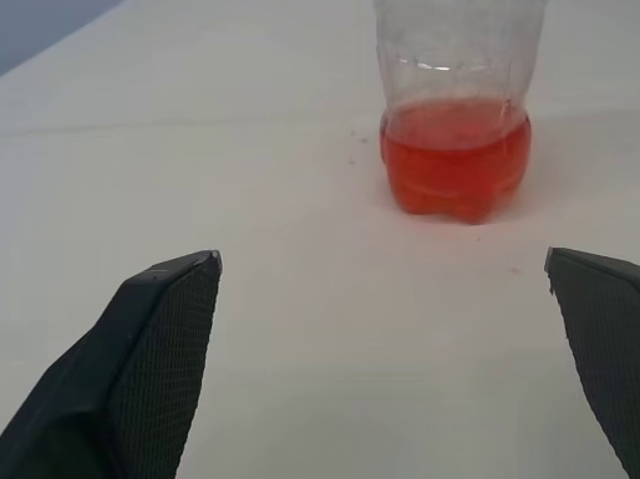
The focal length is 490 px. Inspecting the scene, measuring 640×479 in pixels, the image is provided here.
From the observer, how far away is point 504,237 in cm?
20.0

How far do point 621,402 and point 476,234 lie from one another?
0.443ft

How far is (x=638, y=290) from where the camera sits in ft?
0.234

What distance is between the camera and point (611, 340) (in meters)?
0.077

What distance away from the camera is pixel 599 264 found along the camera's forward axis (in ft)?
0.272

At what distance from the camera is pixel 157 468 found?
0.231 feet

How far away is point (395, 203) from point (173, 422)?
16.9cm

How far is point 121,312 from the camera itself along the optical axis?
0.234 ft

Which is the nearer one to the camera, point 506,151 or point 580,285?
point 580,285

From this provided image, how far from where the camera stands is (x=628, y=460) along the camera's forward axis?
0.237ft

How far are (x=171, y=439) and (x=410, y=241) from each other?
0.148 meters

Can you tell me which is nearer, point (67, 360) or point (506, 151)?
point (67, 360)

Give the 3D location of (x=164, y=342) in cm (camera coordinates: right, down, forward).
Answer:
(-2.3, 1.5, 7.4)

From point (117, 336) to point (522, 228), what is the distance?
17.6 centimetres

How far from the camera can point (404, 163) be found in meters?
0.204

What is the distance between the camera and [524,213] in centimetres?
20.9

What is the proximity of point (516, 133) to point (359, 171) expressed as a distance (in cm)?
8.1

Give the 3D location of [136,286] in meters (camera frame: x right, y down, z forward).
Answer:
(-0.028, 0.007, 0.077)

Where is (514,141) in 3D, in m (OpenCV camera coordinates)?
(0.080, -0.040, 0.196)

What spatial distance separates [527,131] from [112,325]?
19.2 centimetres
